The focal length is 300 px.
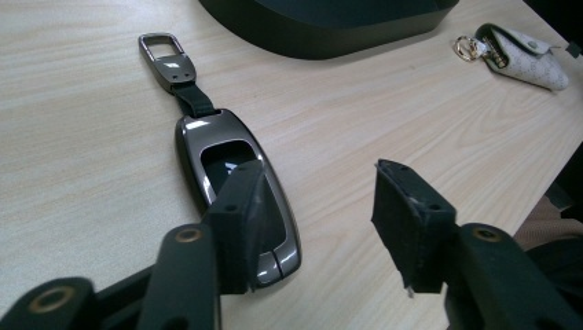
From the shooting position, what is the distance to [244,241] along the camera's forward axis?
7.5 centimetres

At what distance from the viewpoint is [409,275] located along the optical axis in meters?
0.08

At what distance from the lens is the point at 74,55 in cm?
15.3

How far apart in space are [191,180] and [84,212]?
0.146ft

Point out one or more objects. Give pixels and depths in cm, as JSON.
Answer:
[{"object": "black tray", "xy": [323, 32], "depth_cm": 19.9}]

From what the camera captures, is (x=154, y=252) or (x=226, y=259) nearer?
(x=226, y=259)

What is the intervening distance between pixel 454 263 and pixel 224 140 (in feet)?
0.34

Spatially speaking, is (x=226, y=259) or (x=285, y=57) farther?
(x=285, y=57)

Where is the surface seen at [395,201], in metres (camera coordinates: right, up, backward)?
(0.029, -0.010, -0.084)

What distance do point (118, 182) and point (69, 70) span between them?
6.7 cm

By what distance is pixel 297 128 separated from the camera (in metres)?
0.18

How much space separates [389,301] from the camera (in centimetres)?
15.2

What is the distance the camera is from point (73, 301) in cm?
5.3

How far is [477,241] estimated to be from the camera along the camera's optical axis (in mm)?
64

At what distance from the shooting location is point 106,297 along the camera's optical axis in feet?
0.21

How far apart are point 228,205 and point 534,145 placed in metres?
0.32

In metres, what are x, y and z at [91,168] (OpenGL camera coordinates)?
(-0.089, -0.001, -0.131)

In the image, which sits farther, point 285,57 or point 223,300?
point 285,57
